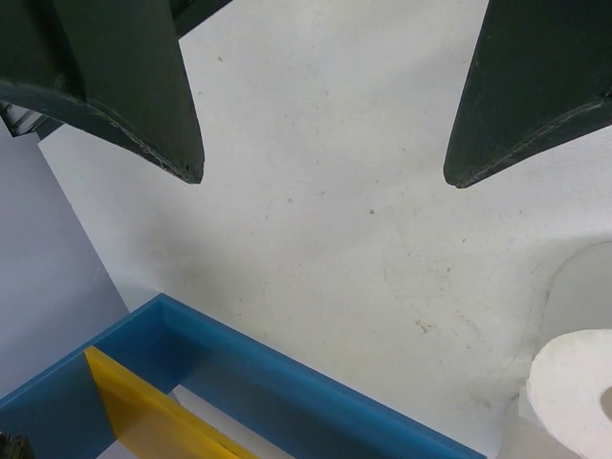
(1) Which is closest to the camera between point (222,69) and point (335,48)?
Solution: point (335,48)
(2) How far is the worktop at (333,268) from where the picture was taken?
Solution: 445 mm
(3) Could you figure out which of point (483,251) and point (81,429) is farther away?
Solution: point (81,429)
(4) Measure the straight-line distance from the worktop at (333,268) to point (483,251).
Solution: 158 mm
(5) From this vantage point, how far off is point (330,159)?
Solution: 387 mm
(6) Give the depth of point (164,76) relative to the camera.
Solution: 109 mm
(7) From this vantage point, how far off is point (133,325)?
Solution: 633 mm
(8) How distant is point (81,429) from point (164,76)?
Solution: 664 mm
